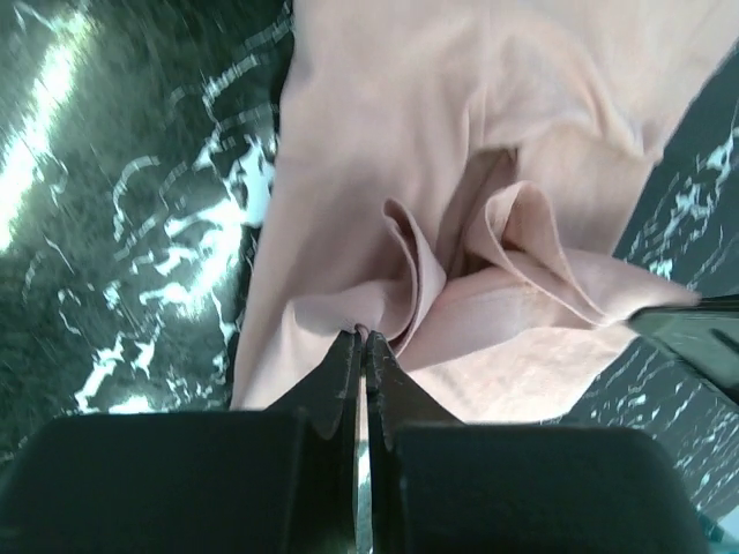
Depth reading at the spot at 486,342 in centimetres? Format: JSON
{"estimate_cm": 20}
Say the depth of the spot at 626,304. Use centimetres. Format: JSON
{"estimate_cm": 22}
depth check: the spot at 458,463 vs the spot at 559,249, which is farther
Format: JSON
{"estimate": "spot at 559,249"}
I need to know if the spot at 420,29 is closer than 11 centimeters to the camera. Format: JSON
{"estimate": false}
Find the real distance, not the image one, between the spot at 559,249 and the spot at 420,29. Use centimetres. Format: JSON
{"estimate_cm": 11}
